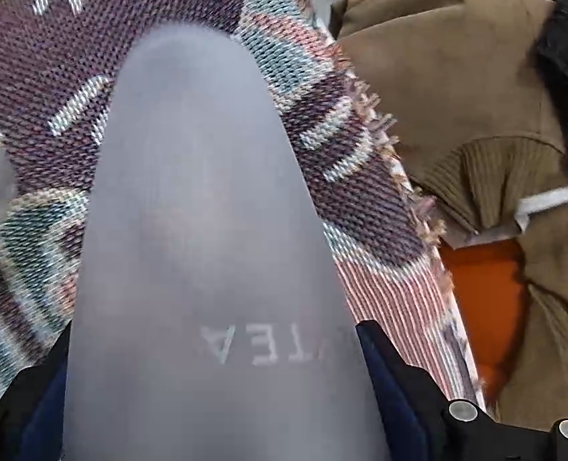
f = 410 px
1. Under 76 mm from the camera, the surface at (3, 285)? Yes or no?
No
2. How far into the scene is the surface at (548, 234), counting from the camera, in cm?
33.1
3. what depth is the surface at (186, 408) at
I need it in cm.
7.6
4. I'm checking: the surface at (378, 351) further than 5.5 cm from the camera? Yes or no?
Yes
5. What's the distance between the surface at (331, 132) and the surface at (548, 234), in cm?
28.6
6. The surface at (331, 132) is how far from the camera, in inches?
6.6
